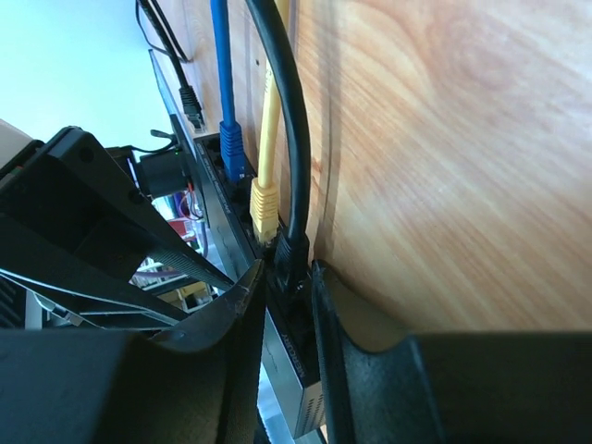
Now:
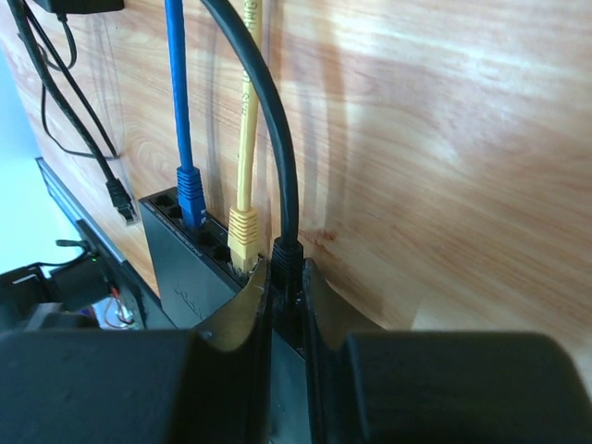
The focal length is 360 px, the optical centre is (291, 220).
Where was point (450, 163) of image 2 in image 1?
[423, 93]
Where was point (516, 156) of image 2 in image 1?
[494, 93]
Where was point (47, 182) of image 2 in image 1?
[156, 74]
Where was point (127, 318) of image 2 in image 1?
[199, 213]
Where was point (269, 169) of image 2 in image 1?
hidden
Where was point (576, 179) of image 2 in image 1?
[562, 142]
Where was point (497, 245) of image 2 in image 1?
[458, 217]
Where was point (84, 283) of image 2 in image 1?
[166, 173]
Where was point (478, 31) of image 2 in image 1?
out of view
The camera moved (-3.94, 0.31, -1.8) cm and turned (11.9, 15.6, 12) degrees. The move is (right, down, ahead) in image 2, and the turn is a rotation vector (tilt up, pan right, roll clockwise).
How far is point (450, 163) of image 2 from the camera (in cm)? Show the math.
Match in image 1: (423, 93)
Lens distortion: small
With the camera's turn undone = (423, 93) rotated by (-11.9, -15.6, -12) degrees = (297, 164)
Shift in x = 297 - 450 = -153 px
Pixels from centre = 297 - 291 = 6 px
Depth = (focal length * move right - pixels from centre * move ahead) / shift = (360 * (-3.94) - 6 * (-1.8)) / (-153) = (-1418.4 - (-10.8)) / (-153) = -1407.6 / (-153) = 9.2 cm
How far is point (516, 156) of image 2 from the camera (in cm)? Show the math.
Match in image 1: (494, 93)
Lens distortion: small
With the camera's turn undone = (494, 93) rotated by (-11.9, -15.6, -12) degrees = (355, 156)
Shift in x = 355 - 516 = -161 px
Pixels from centre = 355 - 291 = 64 px
Depth = (focal length * move right - pixels from centre * move ahead) / shift = (360 * (-3.94) - 64 * (-1.8)) / (-161) = (-1418.4 - (-115.2)) / (-161) = -1303.2 / (-161) = 8.1 cm
